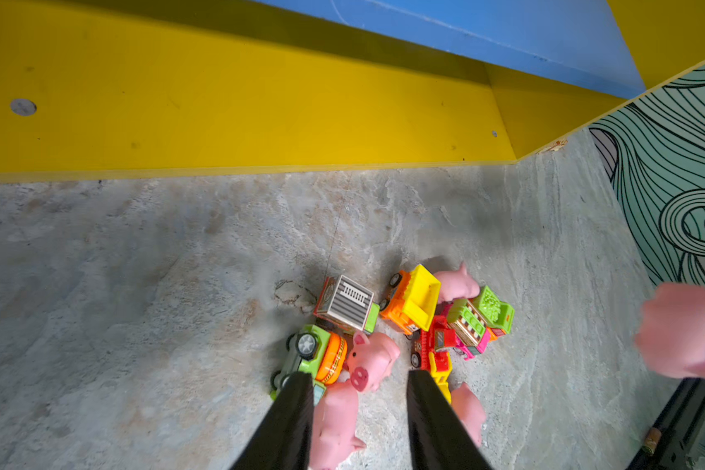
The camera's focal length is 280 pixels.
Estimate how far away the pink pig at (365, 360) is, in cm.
18.7
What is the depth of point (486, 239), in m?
0.32
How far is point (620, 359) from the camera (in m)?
0.39
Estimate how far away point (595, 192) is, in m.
0.49
